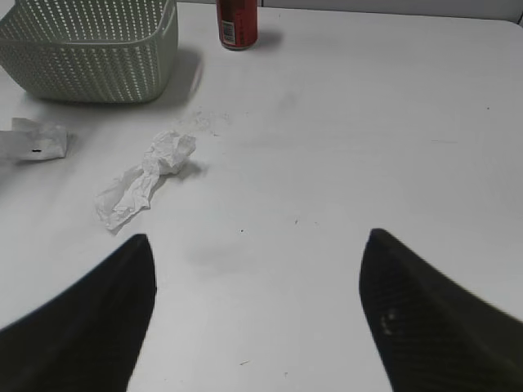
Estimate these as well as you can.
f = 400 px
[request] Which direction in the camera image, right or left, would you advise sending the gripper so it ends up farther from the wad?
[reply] right
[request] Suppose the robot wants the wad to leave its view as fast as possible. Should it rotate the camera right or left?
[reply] right
